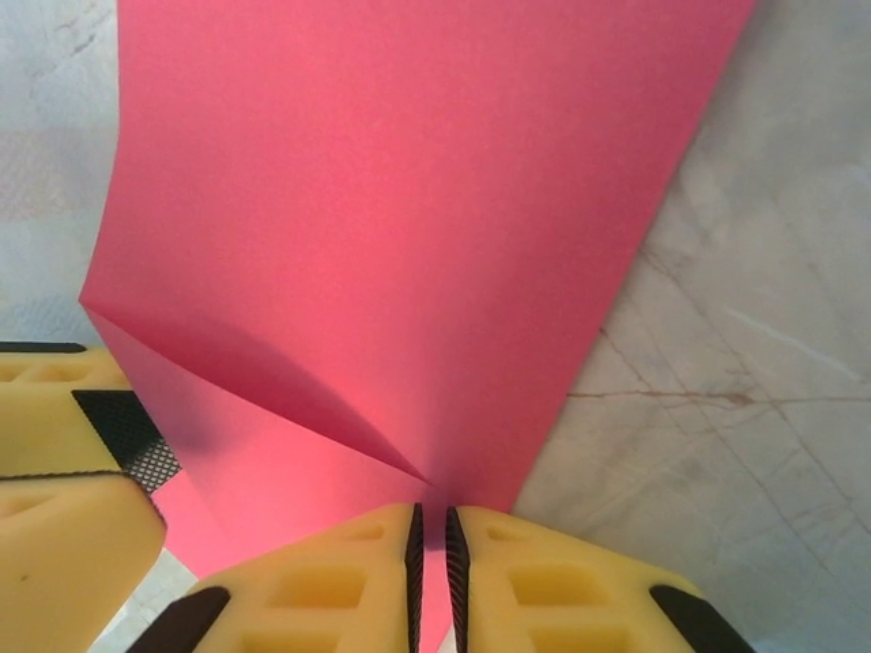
> Where is the paper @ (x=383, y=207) left-right relative to the gripper fingers, and how far in inches? Digits only. Use signs: + is left.
0.3
> how far is the paper off the gripper line vertically in the hand cam
(Unit: inches) Digits only. Positive means up.
2.1
> If we only count the gripper's forward direction, how far is the paper from the fingertips in inches? Digits only.
0.4
